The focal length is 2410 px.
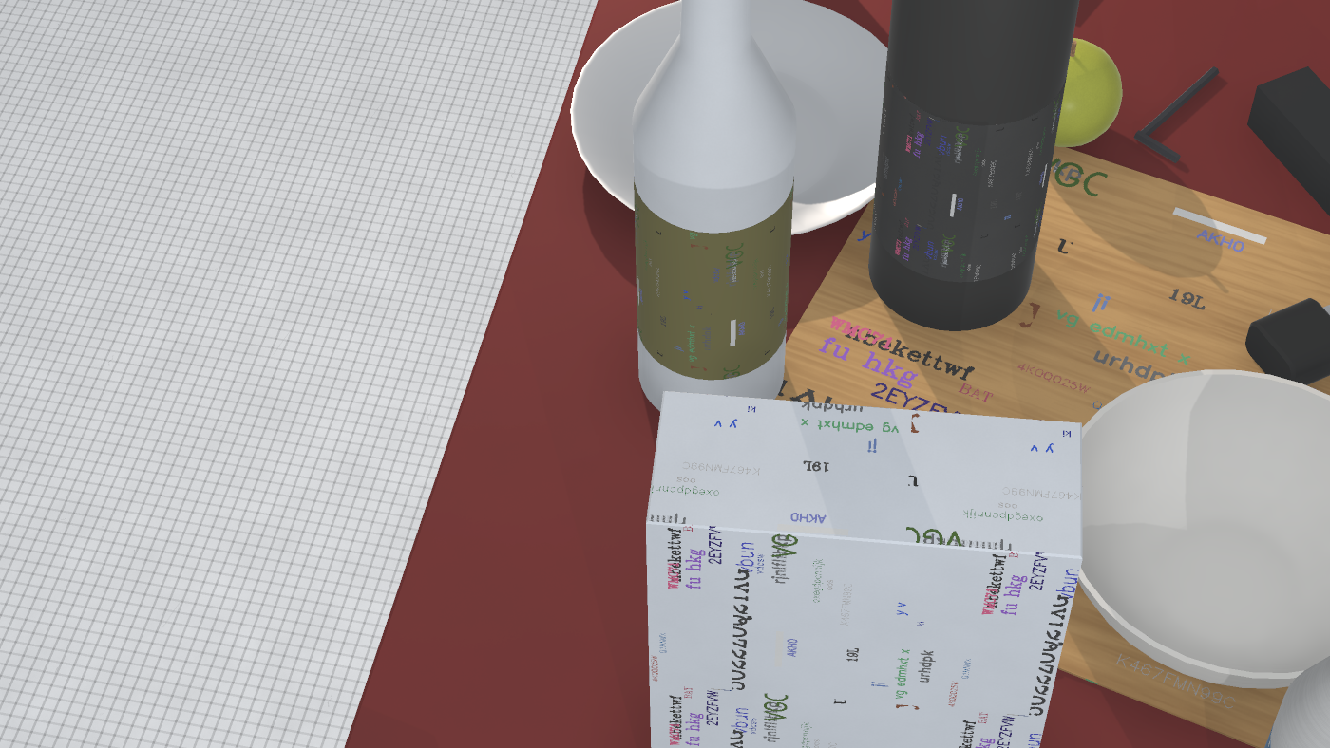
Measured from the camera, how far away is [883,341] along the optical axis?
1.27m

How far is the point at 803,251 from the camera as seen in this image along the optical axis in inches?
51.61

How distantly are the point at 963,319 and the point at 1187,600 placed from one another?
0.20 meters

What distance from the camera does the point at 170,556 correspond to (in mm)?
2234

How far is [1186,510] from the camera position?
1.19 meters

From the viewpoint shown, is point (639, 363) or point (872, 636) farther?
point (639, 363)

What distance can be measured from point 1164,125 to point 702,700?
519 millimetres

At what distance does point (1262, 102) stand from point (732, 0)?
433 millimetres

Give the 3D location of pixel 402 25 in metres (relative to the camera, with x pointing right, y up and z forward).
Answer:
(-0.292, 0.388, 2.674)

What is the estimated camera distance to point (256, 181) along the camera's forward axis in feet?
8.29

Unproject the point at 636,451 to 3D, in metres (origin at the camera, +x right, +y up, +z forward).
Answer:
(-0.014, -0.039, 1.227)

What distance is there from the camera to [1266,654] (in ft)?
3.74

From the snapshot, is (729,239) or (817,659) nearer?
(817,659)

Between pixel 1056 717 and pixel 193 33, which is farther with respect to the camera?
pixel 193 33

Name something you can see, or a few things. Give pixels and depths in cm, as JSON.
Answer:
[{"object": "hex key", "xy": [1168, 113], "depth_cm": 136.7}, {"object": "bowl", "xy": [1212, 524], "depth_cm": 119.0}]

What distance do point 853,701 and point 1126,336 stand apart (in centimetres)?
34.5

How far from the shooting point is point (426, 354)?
7.814 feet

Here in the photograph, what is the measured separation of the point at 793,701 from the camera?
3.332 feet
